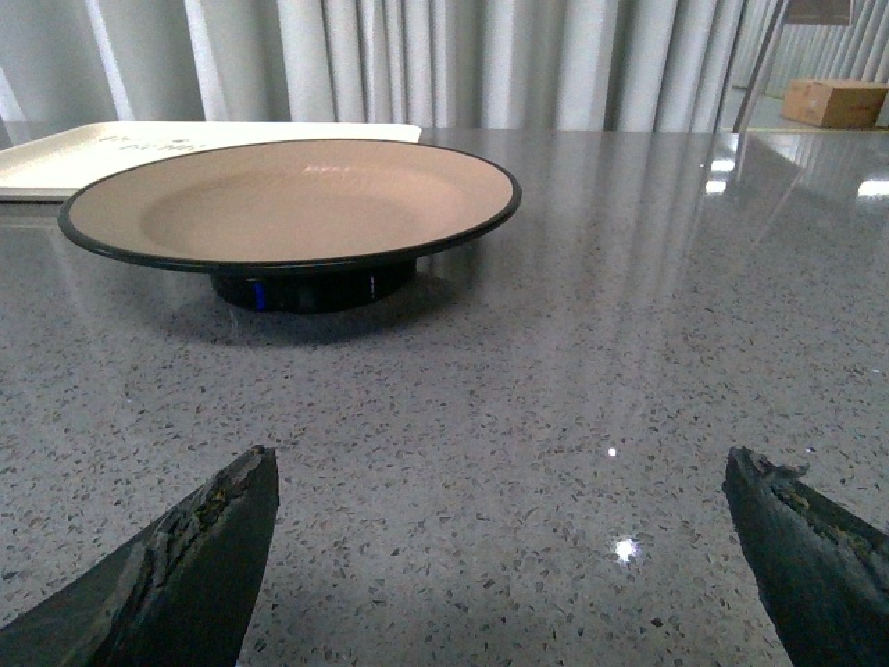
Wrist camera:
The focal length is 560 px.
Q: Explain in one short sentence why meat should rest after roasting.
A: Resting lets the juices settle back through the meat, so less is lost when it's cut.
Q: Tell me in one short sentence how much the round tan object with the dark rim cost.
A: I can't tell its price from a photo.
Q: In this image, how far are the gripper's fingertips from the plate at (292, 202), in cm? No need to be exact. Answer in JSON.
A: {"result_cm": 29}
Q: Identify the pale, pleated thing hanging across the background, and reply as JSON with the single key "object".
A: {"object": "curtain"}
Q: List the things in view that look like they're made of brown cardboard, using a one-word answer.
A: Box
